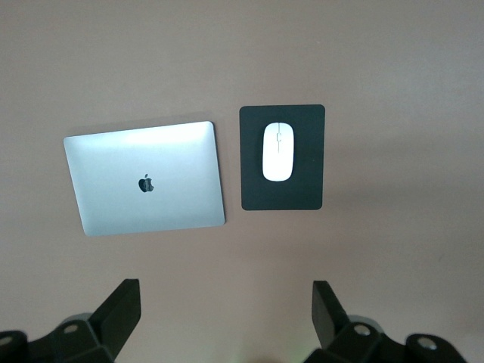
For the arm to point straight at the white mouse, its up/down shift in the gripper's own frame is 9 centimeters up.
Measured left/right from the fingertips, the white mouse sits 7 centimeters to the right.
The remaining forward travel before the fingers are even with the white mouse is 40 centimeters.
